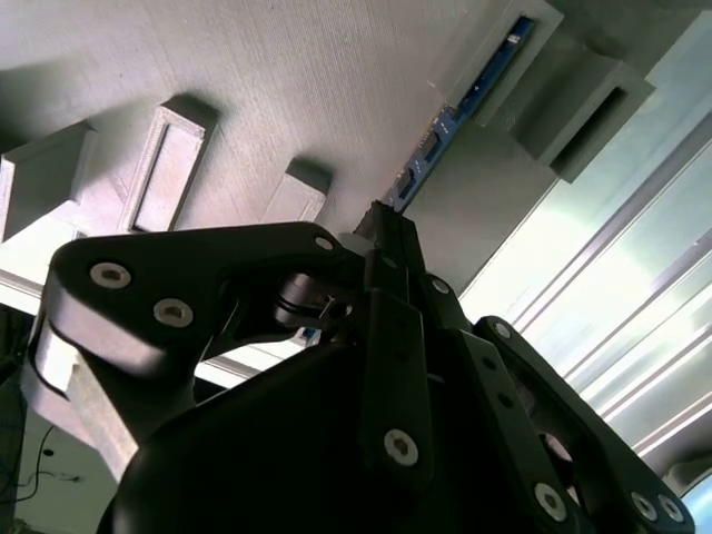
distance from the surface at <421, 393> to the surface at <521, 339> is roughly 56 millimeters
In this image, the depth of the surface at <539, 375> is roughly 110 millimeters.
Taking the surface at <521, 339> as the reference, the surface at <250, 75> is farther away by 28 millimeters.
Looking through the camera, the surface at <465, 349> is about 97 millimeters away.
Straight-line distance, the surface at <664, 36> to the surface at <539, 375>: 121 millimeters.
